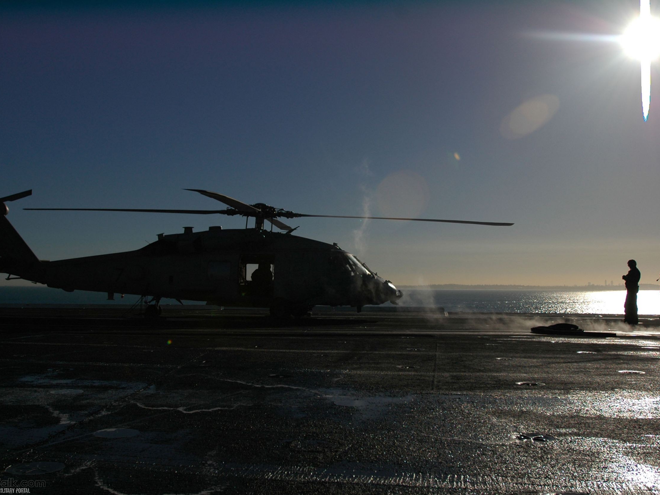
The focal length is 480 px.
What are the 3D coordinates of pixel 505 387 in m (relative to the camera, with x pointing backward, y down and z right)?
(-6.80, 1.96, 2.45)

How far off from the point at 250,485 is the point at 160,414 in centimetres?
225

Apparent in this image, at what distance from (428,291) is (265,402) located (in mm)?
40214

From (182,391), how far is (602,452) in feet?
16.2

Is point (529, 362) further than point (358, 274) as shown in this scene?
No

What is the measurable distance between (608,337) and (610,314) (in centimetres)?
1542

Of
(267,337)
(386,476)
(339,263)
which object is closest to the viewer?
(386,476)

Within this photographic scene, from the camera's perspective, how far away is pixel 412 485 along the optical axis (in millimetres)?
3578

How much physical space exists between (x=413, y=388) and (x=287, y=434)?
254 cm

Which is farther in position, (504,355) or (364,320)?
(364,320)

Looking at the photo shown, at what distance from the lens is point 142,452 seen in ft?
13.8

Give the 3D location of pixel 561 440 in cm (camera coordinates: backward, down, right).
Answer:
(-462, 182, 219)

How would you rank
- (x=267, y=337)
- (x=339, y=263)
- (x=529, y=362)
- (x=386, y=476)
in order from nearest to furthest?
(x=386, y=476) → (x=529, y=362) → (x=267, y=337) → (x=339, y=263)

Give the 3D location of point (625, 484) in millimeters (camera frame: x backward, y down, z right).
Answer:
(-3633, 1760, 2187)

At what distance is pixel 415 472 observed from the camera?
3.82 metres

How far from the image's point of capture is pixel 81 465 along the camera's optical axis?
3.89 metres

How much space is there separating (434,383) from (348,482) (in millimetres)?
3738

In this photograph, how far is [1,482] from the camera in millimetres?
3548

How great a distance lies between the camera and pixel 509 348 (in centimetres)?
1086

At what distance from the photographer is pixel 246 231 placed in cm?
2059

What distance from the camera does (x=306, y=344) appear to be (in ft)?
37.5

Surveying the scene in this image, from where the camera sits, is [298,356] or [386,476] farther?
[298,356]

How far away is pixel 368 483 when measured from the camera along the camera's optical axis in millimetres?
3627
